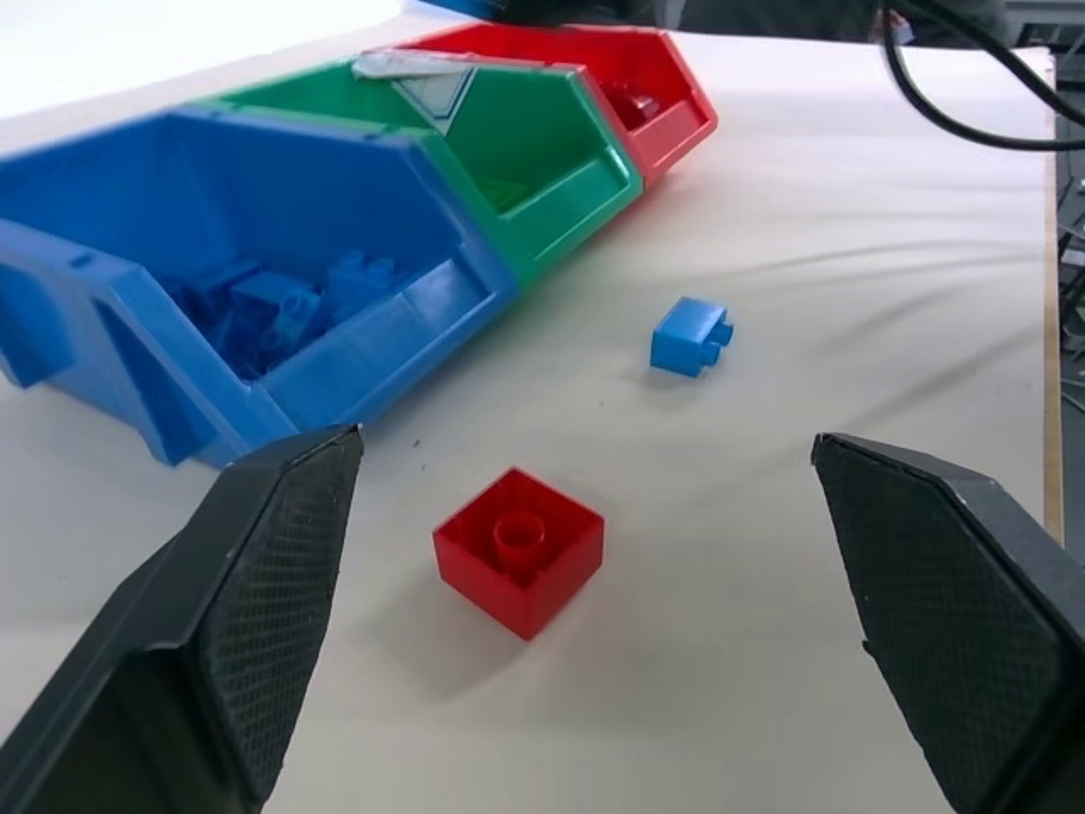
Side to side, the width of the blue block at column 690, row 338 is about 2.7 cm.
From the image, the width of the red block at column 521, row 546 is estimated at 3.6 cm.
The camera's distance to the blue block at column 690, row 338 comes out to 24.7 cm.
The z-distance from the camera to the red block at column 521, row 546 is 17.5 cm.
